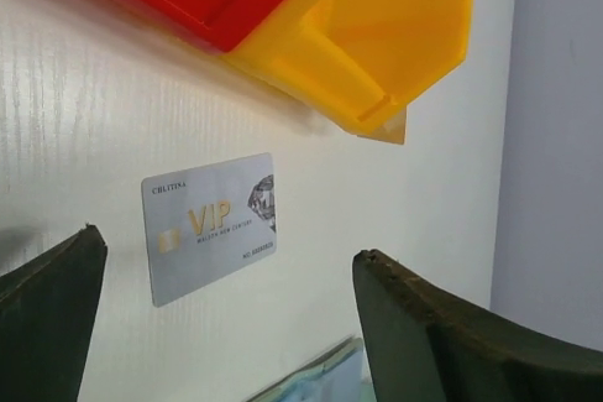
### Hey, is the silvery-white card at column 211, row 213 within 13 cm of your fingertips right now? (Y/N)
Y

